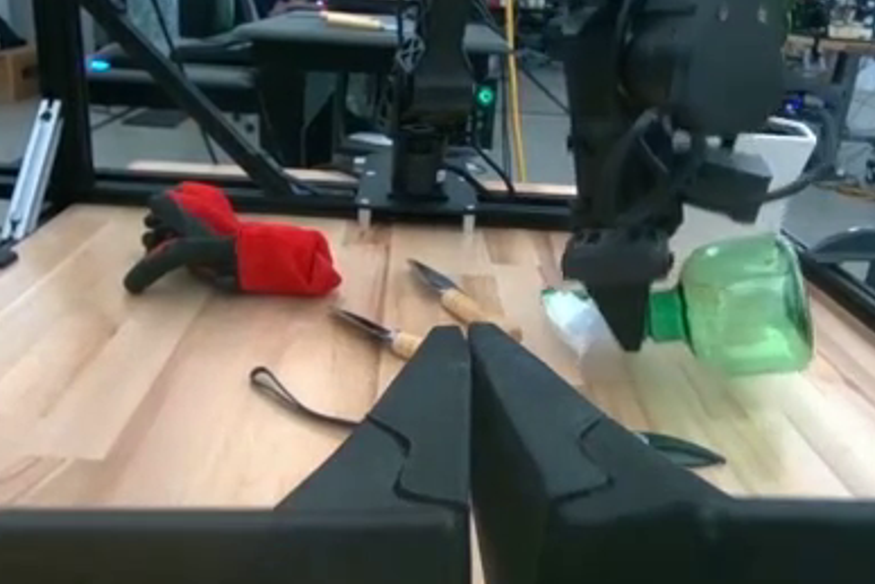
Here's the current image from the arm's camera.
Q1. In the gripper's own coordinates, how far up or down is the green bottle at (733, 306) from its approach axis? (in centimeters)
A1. 15.3 centimeters down

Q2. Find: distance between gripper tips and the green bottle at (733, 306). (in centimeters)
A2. Roughly 41.1 centimeters

